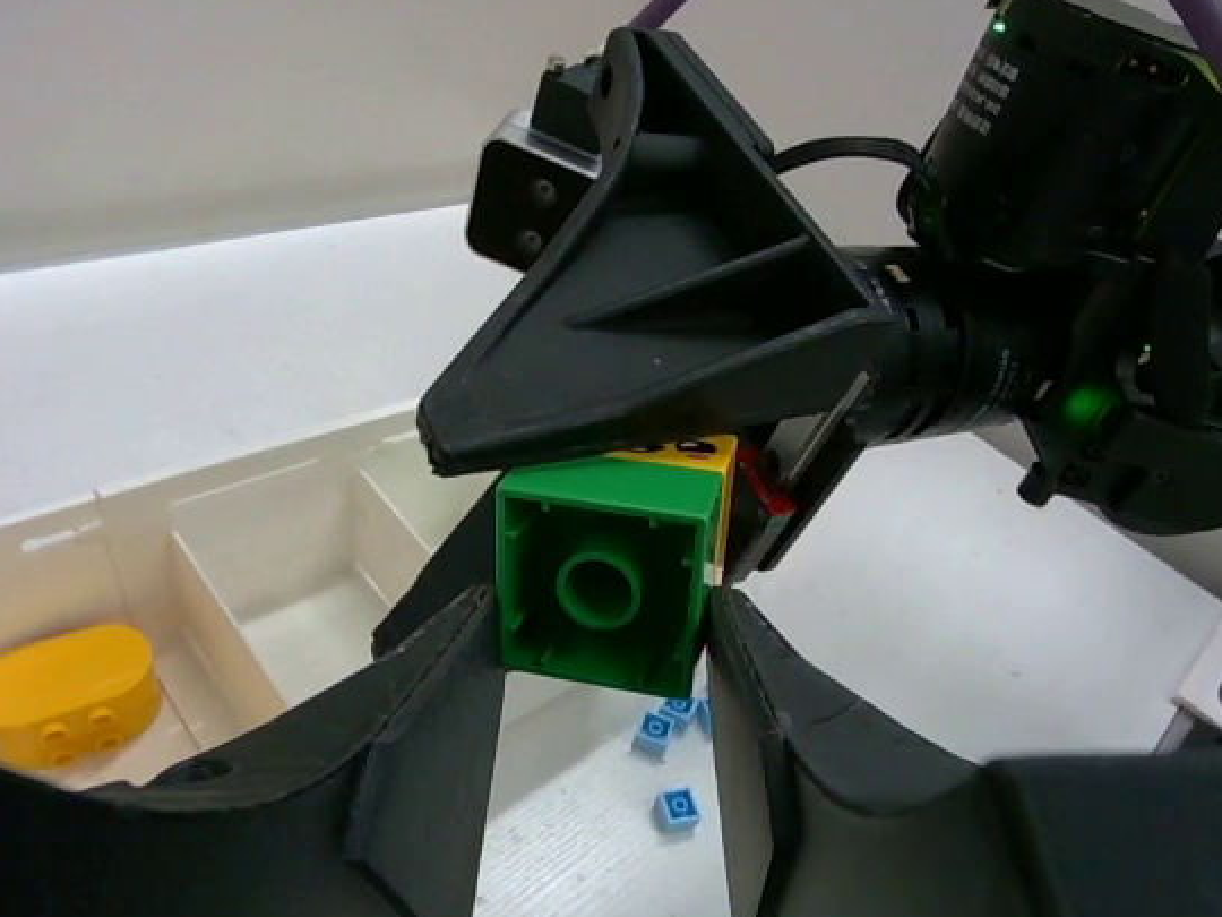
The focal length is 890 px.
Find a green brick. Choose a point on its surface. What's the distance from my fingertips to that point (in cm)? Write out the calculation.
Where the fingertips would meet: pixel (619, 607), depth ~ 14.9 cm
Green brick: pixel (607, 537), depth ~ 13.6 cm
Forward = object depth - fingertip depth = 13.6 - 14.9 = -1.3 cm
Right of the fingertips ~ -0.1 cm
Down from the fingertips ~ -1.2 cm
Straight-line distance = sqrt(forward**2 + right**2 + down**2) = sqrt((-1.3)**2 + (-0.1)**2 + (-1.2)**2) = 1.8 cm
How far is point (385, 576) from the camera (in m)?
0.434
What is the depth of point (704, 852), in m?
0.397
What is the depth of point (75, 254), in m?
0.629
